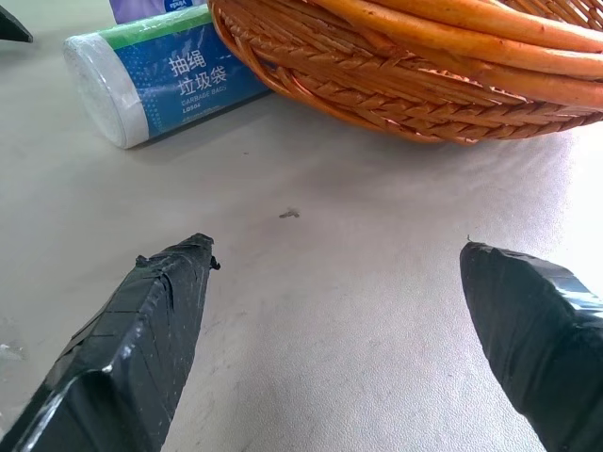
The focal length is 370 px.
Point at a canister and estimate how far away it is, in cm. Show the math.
Pixel: (161, 71)
Edges: (82, 101), (222, 43)
Apparent span = √((222 − 82)² + (101 − 43)²) = 152 px
True span ≈ 7.9 cm
Distance from the camera = focal length × true span ÷ apparent span = 370 × 7.9 ÷ 152 = 19.2 cm
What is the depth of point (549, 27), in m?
0.094
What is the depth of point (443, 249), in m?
0.149
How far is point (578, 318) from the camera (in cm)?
6.1
